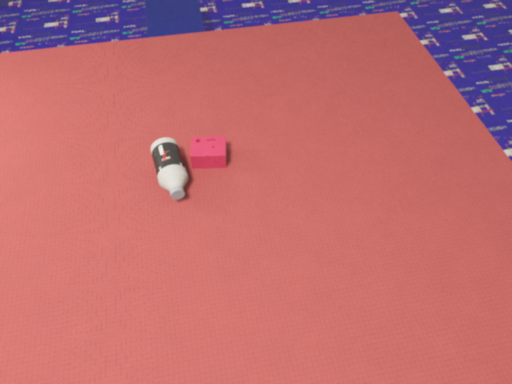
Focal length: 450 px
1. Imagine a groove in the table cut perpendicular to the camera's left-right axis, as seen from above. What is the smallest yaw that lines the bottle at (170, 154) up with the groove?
19 deg
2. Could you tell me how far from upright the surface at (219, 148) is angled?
90 deg
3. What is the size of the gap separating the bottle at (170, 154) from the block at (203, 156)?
17 mm
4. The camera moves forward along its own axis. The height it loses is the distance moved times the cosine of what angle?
39 deg
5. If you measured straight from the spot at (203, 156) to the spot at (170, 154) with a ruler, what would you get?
75 mm
